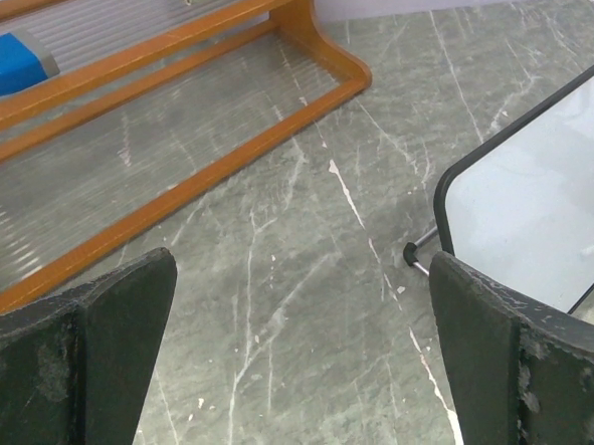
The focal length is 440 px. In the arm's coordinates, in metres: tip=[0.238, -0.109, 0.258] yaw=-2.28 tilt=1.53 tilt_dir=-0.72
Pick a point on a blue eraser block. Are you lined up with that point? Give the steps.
Blue eraser block: pixel (7, 61)
Where the gripper would land if lowered vertically: (282, 413)
Offset right in the image ≈ -0.214 m
Offset up in the image ≈ 0.194 m
Image right, in the arm's axes = (cos(yaw), sin(yaw)) = (cos(-2.28), sin(-2.28)) = (-0.651, -0.759)
Image up, in the arm's axes = (-sin(yaw), cos(yaw)) = (0.759, -0.651)
Move = offset right × image right + offset up × image up = -0.214 × (-0.651, -0.759) + 0.194 × (0.759, -0.651) = (0.287, 0.036) m
Target = tip + move = (0.238, -0.109) + (0.287, 0.036) = (0.525, -0.073) m
Distance to move = √(0.287² + 0.036²) = 0.289 m
Lined up (within 0.02 m)? 0.289 ≥ 0.02, so no
